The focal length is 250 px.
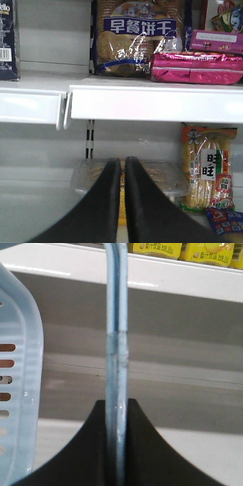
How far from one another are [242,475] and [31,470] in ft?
1.107

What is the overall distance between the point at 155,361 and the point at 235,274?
40.4 centimetres

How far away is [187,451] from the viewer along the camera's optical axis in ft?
1.466

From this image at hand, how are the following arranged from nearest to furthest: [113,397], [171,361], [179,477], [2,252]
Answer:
[179,477]
[113,397]
[2,252]
[171,361]

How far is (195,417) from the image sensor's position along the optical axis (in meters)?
0.548

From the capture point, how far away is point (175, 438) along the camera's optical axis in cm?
47.3

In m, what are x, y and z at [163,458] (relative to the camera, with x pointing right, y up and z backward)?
(0.012, -0.027, -0.074)

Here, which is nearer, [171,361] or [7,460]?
[7,460]

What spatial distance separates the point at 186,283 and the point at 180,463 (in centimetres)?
21.5

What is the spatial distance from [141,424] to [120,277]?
5.7 centimetres

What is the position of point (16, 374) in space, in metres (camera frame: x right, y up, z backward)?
(-0.104, -0.010, -0.247)

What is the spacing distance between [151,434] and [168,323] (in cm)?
49.3

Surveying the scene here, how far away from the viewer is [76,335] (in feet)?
1.822

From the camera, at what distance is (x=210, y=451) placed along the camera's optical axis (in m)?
0.456

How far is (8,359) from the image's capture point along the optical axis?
24.9 cm

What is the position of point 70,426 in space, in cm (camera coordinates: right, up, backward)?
(-9.1, -11.2, -45.2)

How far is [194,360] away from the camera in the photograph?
665mm

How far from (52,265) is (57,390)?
0.366 metres

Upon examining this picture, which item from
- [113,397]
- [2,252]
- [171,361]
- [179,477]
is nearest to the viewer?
[179,477]

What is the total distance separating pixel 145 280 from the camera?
0.806 ft

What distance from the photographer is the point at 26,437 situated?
0.237m

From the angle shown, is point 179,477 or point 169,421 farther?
point 169,421

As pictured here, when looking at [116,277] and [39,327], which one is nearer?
[116,277]
